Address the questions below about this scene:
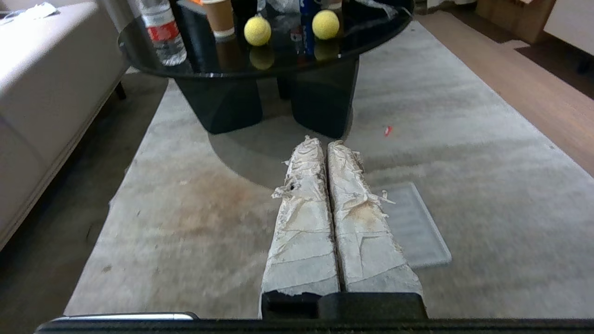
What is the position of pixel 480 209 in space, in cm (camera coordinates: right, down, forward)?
(51.5, 11.6, 84.3)

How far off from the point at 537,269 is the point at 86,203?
4.449 ft

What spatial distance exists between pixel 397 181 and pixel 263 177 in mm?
441

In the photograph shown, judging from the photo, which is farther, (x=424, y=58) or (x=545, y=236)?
(x=424, y=58)

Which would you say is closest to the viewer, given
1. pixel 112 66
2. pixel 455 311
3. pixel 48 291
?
pixel 455 311

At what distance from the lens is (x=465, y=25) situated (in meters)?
1.796

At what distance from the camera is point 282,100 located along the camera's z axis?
1.366 metres

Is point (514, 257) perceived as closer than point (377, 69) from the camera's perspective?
Yes

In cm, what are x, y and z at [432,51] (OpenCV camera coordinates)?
(70.8, -61.9, 157.0)

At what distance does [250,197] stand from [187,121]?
1.947 ft

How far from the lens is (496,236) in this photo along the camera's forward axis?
781mm

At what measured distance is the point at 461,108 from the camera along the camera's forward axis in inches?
47.09

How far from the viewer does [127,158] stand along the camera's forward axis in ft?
3.934

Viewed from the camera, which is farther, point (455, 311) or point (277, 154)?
point (277, 154)

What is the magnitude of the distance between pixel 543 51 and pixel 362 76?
913 mm

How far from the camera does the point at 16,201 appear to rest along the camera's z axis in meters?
0.810

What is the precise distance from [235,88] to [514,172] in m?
0.972

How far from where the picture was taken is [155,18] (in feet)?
2.159

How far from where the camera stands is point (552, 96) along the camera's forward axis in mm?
1214

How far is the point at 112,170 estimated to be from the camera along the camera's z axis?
3.770 ft

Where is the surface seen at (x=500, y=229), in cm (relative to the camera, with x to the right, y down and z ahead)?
(54.1, 16.3, 79.5)

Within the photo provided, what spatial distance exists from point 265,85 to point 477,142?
3.100 ft

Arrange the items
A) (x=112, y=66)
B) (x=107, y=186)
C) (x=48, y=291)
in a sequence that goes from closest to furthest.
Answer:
1. (x=48, y=291)
2. (x=107, y=186)
3. (x=112, y=66)
